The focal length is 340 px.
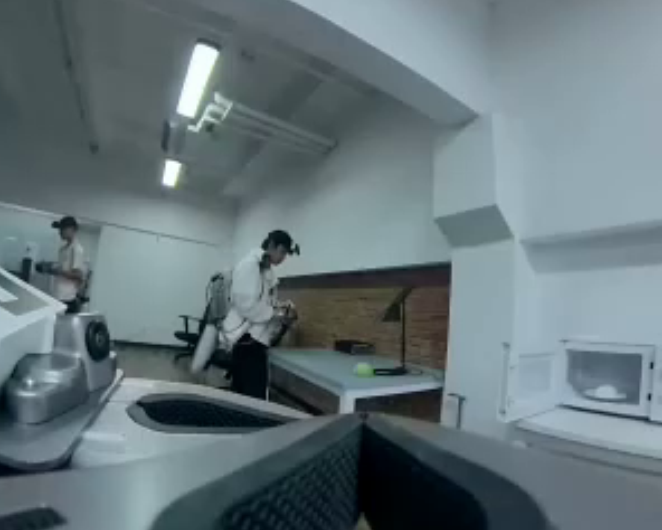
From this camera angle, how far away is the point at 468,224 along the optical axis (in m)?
1.647

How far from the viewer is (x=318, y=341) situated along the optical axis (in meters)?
3.406

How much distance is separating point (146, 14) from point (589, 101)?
3.568 m

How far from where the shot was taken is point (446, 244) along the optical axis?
199.3 centimetres

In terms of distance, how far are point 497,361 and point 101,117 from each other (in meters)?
5.748

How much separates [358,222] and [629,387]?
2302 millimetres

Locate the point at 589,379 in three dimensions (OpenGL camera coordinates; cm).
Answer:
(95.0, -44.0, -101.4)

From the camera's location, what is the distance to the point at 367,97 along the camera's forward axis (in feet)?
10.202

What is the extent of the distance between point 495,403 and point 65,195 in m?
6.897

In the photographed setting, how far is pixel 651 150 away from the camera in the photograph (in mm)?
968

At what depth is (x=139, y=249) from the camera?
222.84 inches

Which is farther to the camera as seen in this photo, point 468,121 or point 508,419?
point 468,121

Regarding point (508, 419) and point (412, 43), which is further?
point (412, 43)

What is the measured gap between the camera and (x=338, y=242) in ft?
10.206

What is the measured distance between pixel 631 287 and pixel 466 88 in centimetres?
128.7

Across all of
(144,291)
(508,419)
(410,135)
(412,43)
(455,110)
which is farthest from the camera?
(144,291)

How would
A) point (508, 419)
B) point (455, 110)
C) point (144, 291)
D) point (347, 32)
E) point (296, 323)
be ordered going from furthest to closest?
1. point (144, 291)
2. point (296, 323)
3. point (455, 110)
4. point (347, 32)
5. point (508, 419)

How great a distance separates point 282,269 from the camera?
13.676 feet

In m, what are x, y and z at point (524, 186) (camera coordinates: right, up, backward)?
(0.969, 0.396, -1.506)

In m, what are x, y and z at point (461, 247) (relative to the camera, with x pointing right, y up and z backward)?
(0.727, 0.098, -1.786)

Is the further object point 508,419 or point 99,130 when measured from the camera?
point 99,130

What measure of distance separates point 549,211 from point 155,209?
6202mm

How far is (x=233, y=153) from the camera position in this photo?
4818mm
